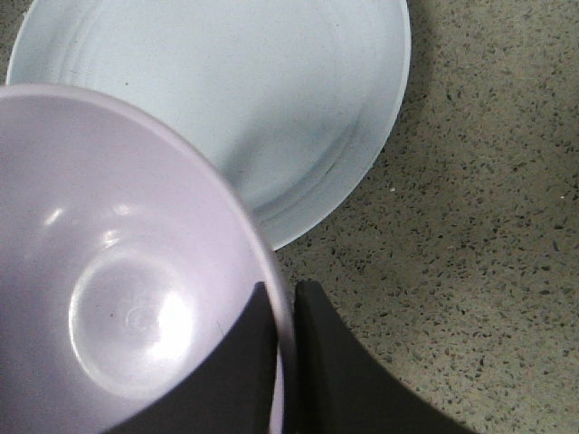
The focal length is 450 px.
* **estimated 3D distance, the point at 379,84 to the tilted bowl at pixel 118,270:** 0.143 m.
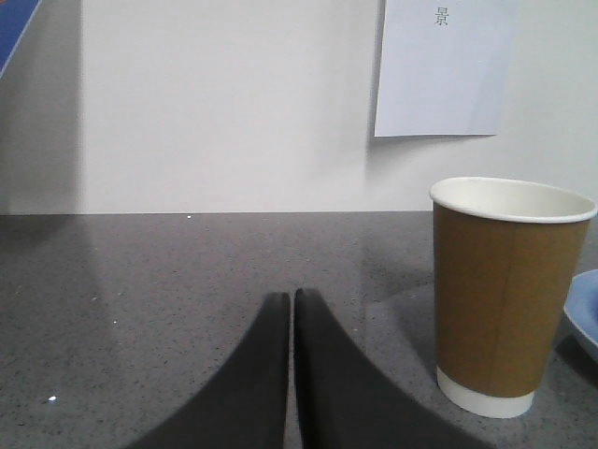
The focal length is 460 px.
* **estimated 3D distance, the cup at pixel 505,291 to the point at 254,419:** 0.219 m.
